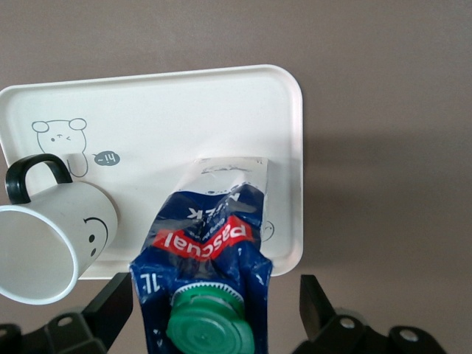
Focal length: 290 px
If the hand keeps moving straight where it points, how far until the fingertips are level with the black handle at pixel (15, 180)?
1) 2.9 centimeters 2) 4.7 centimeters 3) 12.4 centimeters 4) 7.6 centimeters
4)

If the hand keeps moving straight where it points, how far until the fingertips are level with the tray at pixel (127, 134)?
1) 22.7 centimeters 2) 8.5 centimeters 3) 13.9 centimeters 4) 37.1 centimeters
3)

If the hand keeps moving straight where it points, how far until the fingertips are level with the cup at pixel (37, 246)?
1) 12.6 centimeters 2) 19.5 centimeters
1)

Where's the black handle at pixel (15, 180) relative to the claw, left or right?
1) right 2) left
2)

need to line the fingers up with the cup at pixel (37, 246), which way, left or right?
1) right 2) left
2)

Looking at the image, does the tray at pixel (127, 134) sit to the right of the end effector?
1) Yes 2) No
2)

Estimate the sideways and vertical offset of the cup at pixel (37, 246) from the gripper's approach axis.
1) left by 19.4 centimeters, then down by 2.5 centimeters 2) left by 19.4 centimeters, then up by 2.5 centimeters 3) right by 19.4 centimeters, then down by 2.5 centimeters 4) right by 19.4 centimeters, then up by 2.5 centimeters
1)

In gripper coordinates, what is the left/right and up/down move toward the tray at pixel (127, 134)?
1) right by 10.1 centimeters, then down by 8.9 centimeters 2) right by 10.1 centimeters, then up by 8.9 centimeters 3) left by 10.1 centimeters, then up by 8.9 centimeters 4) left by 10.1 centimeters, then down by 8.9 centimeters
3)

